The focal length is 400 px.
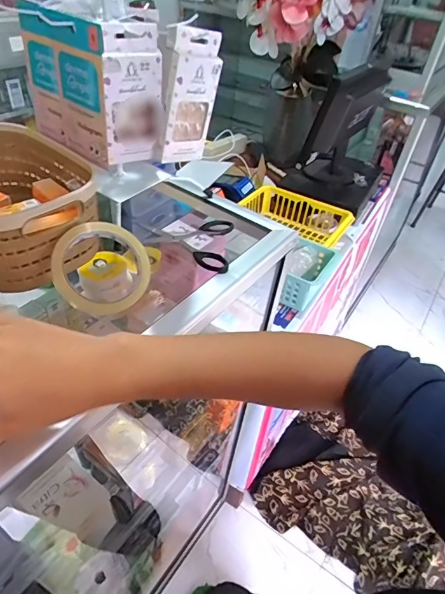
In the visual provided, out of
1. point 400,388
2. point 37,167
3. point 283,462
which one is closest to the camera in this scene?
point 400,388

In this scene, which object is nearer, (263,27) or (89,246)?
(89,246)

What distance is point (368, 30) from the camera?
48.94 inches

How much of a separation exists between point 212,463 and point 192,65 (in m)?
1.202

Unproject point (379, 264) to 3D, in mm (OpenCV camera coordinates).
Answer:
(799, -166, 2029)

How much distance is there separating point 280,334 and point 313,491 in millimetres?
1178

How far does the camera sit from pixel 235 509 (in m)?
1.258

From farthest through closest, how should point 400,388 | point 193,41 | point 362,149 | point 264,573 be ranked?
point 362,149 → point 264,573 → point 193,41 → point 400,388

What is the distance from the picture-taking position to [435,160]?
225.4 cm

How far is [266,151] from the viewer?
1290 millimetres

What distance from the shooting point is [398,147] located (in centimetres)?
120.4

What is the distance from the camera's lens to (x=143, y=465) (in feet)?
4.084

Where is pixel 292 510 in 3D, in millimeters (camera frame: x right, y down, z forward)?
(221, 672, 1259)

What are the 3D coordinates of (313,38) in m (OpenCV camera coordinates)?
(0.238, -0.680, 1.052)

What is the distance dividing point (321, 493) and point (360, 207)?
3.010 ft

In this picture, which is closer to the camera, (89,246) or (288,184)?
(89,246)

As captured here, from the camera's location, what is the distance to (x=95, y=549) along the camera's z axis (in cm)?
108.2

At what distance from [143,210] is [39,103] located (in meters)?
0.308

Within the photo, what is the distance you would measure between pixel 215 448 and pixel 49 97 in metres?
1.173

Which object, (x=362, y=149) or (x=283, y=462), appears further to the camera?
(x=362, y=149)

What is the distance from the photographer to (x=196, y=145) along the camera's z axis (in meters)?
0.501

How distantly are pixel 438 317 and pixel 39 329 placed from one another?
2.093 m

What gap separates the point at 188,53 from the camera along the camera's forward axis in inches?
17.40
